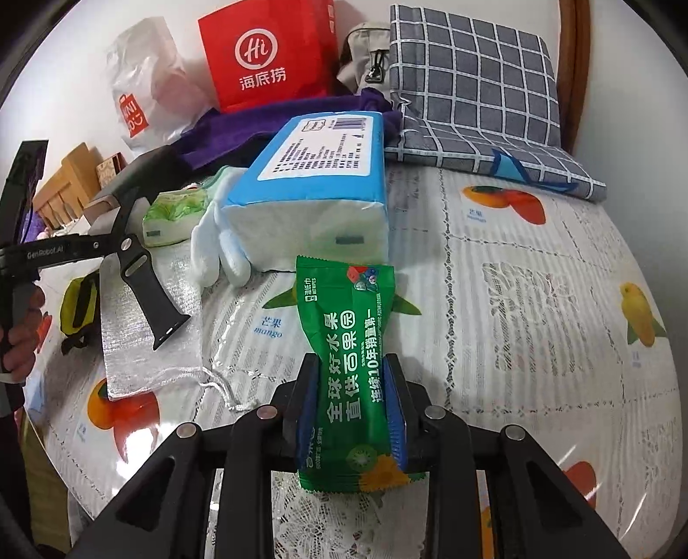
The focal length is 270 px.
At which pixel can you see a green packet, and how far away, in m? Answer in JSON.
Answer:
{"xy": [349, 354], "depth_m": 0.117}

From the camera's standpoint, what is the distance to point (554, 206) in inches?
8.00

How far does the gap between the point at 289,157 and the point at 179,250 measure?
9.8cm

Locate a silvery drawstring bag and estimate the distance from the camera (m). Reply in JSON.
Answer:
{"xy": [141, 345], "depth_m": 0.140}

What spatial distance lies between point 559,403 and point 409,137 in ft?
0.861

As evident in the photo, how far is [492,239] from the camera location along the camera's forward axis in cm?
17.6

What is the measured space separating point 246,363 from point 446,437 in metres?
0.106

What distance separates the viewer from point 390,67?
0.282 m

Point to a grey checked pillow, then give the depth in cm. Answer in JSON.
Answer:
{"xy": [471, 85], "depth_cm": 27.3}

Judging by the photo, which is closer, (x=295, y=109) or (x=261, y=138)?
(x=261, y=138)

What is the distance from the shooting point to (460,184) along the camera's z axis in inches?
8.83

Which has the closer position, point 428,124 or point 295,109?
point 428,124

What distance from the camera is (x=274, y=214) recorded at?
13.4cm

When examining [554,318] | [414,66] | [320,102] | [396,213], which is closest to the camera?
[554,318]

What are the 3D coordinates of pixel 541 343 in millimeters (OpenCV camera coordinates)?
(112, 35, 119)

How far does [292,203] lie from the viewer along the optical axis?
0.128 m

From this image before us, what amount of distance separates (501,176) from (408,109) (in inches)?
6.06

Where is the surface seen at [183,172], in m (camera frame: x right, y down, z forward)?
(-0.212, -0.144, 0.289)

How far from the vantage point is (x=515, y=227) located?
0.183 meters

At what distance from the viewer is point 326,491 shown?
0.279 feet

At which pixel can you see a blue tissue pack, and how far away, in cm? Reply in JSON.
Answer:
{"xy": [319, 189], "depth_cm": 12.9}
